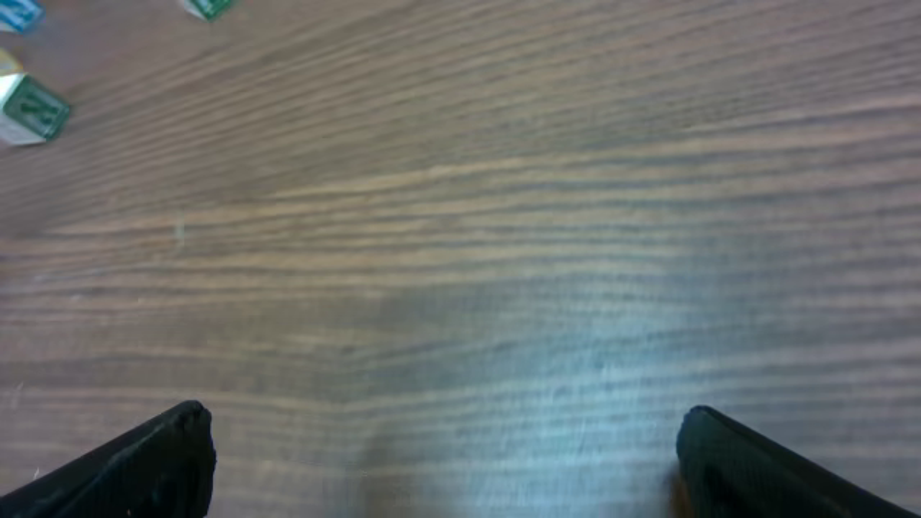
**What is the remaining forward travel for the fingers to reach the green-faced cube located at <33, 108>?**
Only counting the approach direction, the green-faced cube located at <33, 108> is forward of the fingertip plane by 214 millimeters.

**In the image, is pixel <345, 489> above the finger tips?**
No.

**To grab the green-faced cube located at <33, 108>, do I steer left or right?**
The side of the gripper that the green-faced cube located at <33, 108> is on is the left.

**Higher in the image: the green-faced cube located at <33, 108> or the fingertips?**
In the image, the green-faced cube located at <33, 108> appears higher than the fingertips.

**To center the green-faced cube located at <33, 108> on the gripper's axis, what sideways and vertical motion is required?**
Aligning the claw with the green-faced cube located at <33, 108> in the gripper frame takes 253 millimeters left and 37 millimeters up.

